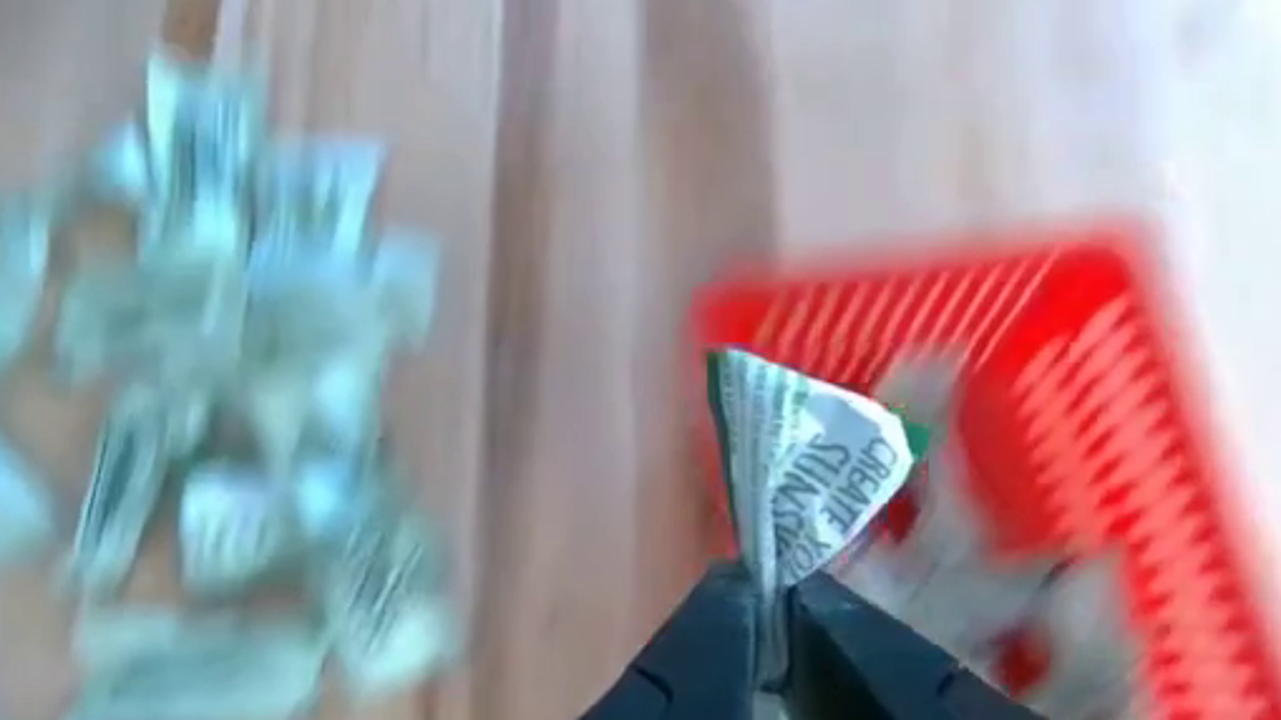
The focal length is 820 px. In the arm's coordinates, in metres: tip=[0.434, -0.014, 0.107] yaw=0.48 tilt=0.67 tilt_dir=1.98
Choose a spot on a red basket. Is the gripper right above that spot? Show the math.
Red basket: pixel (1118, 479)
Going straight down, the gripper lands at: (716, 653)
Gap right in the image ~ 0.098 m
Gap up in the image ~ 0.040 m
Image right, in the arm's axes = (cos(yaw), sin(yaw)) = (cos(0.48), sin(0.48)) = (0.887, 0.462)
Image up, in the arm's axes = (-sin(yaw), cos(yaw)) = (-0.462, 0.887)
Move = gap right * image right + gap up * image up = 0.098 * (0.887, 0.462) + 0.040 * (-0.462, 0.887) = (0.068, 0.081) m
Target = tip + move = (0.434, -0.014) + (0.068, 0.081) = (0.502, 0.067) m
Length of the move = sqrt(0.068**2 + 0.081**2) = 0.106 m
Lined up (within 0.02 m)? 0.106 >= 0.02, so no
